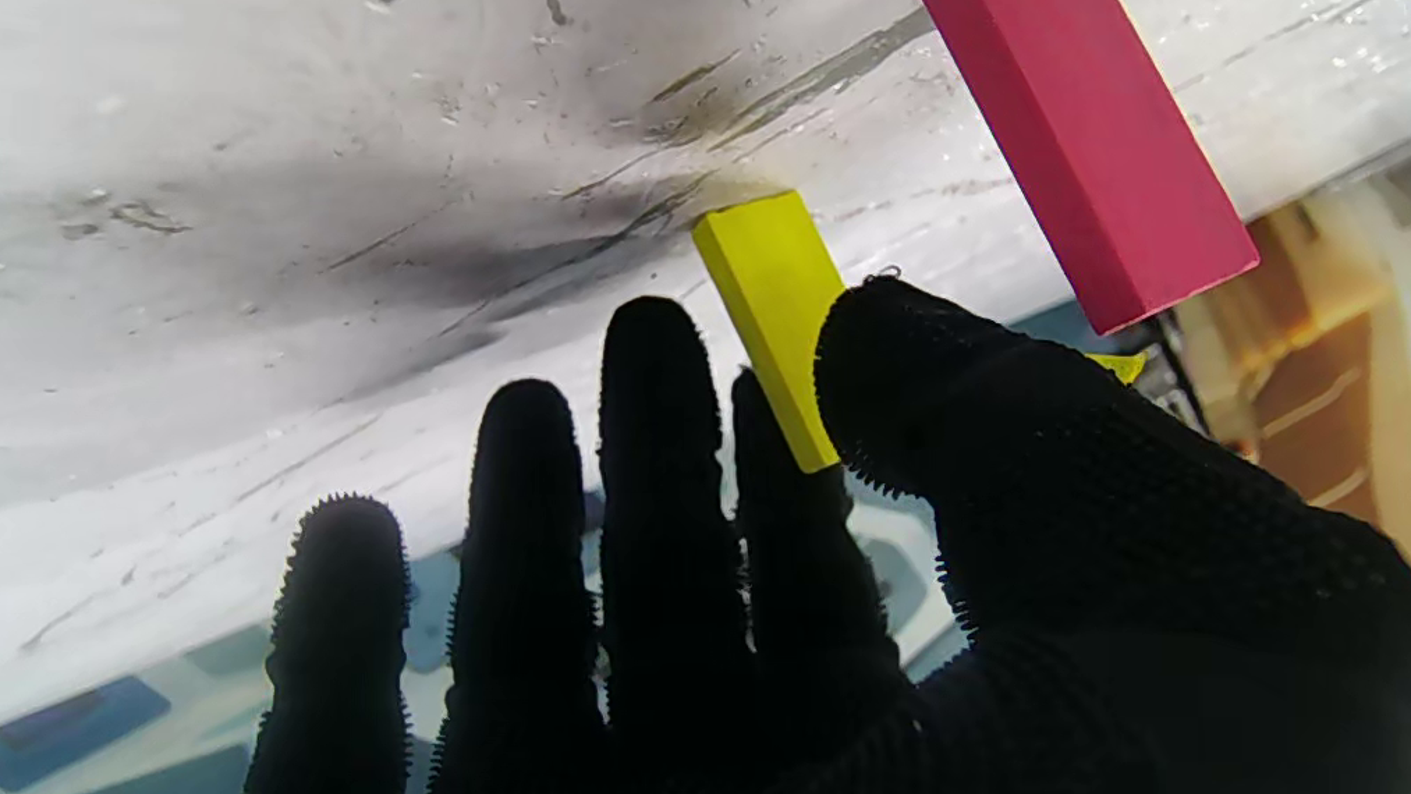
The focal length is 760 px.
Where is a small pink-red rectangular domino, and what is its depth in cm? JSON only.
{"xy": [1138, 219], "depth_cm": 7.7}
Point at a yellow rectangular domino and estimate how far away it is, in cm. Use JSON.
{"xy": [761, 247], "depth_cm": 12.0}
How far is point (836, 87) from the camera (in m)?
0.097
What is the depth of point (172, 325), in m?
0.083
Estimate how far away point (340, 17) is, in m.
0.055
